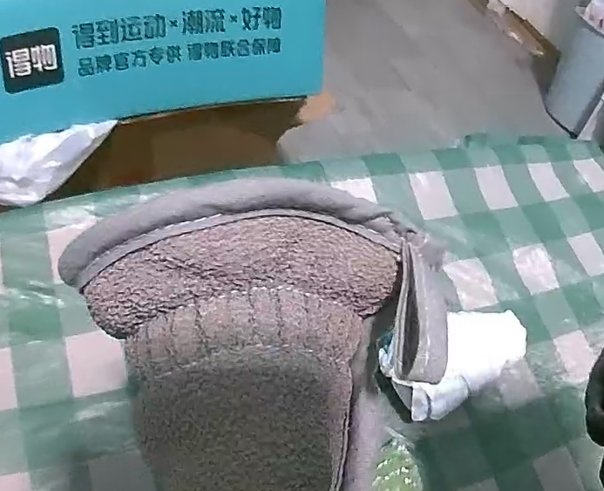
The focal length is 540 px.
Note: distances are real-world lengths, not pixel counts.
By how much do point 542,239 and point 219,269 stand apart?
1.124 feet

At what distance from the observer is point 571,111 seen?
1182 millimetres

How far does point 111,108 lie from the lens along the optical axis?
17.37 inches

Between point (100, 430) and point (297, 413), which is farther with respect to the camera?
point (100, 430)

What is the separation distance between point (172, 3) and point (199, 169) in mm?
198

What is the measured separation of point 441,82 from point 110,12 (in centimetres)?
99.2

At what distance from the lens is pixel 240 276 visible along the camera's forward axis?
0.099m

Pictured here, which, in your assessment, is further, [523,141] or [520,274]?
[523,141]

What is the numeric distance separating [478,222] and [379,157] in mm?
84

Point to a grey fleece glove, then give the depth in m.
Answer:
[244, 328], 0.096 m

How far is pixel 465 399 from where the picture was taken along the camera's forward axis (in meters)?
0.294

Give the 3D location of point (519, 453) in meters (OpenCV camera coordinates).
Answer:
(0.131, 0.115, 0.279)

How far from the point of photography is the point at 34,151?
41.9 cm

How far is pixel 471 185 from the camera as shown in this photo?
0.385 m

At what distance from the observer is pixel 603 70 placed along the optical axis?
1049mm

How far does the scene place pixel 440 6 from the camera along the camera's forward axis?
1.557 metres

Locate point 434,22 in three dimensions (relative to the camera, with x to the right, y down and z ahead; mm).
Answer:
(395, -673, 1461)

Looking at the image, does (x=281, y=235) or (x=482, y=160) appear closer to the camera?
(x=281, y=235)
